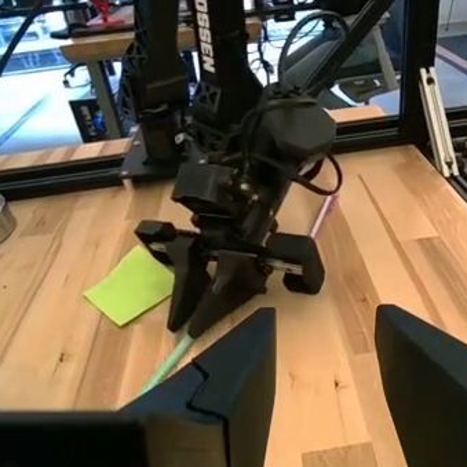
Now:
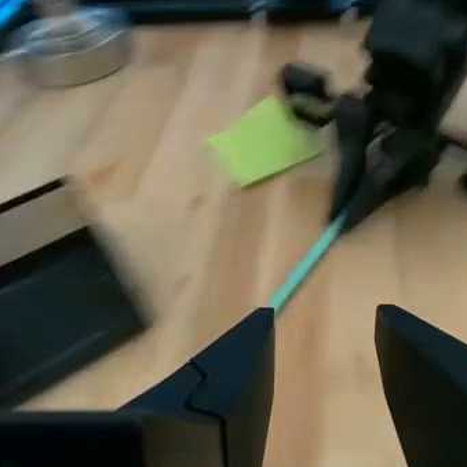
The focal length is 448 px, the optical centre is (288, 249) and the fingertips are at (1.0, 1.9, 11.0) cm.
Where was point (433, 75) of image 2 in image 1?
[230, 210]
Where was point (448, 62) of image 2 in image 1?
[238, 199]
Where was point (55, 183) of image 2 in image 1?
out of view
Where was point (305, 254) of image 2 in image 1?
[157, 369]
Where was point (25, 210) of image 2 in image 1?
out of view
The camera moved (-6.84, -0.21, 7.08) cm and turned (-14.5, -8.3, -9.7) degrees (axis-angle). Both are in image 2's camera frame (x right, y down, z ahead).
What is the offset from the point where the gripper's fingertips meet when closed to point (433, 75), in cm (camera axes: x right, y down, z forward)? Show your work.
Match in image 1: (230, 210)
Lens distortion: small
Corrected for the turn = (230, 210) rotated by (14.5, 8.3, 9.7) degrees = (312, 87)
Disparity in x = 312 − 433 = -121 px
Pixels from centre = 312 − 288 = 24 px
Depth = (focal length × move right − pixels from centre × move ahead) ÷ disparity = (448 × (-6.84) − 24 × 7.08) ÷ (-121) = (-3064.32 − 169.92) ÷ (-121) = -3234.24 ÷ (-121) = 26.7 cm
Right of the camera = (x − centre x) × depth ÷ focal length = (433 − 288) × 26.7 ÷ 448 = 8.6 cm
Down from the camera = (y − centre y) × depth ÷ focal length = (75 − 249) × 26.7 ÷ 448 = -10.4 cm
From the fingertips = (right, down, depth) − fingertips = (8.6, -10.4, 26.7) − (1.0, 1.9, 11.0) = (7.6, -12.3, 15.7) cm
Would closing now pinch that exact spot? no
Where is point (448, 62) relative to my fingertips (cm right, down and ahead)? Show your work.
Match in image 1: (238, 199)
Lens distortion: small
Corrected for the turn = (238, 199) rotated by (14.5, 8.3, 9.7) degrees = (322, 76)
Disparity in x = 322 − 448 = -126 px
Pixels from centre = 322 − 288 = 34 px
Depth = (focal length × move right − pixels from centre × move ahead) ÷ disparity = (448 × (-6.84) − 34 × 7.08) ÷ (-126) = (-3064.32 − 240.72) ÷ (-126) = -3305.04 ÷ (-126) = 26.2 cm
Right of the camera ≈ 9.5 cm
Down from the camera ≈ -11.0 cm
From the fingertips = (right, down, depth) − fingertips = (9.5, -11.0, 26.2) − (1.0, 1.9, 11.0) = (8.5, -12.9, 15.2) cm
Would closing now pinch that exact spot? no
